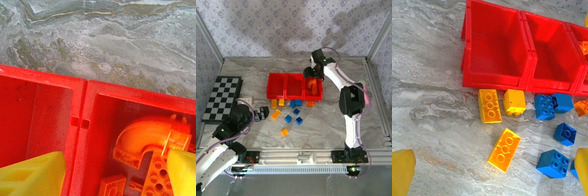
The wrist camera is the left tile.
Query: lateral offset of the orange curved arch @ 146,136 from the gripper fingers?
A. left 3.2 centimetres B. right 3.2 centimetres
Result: B. right 3.2 centimetres
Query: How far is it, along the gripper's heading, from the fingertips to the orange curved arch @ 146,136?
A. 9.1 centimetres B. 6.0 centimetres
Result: B. 6.0 centimetres
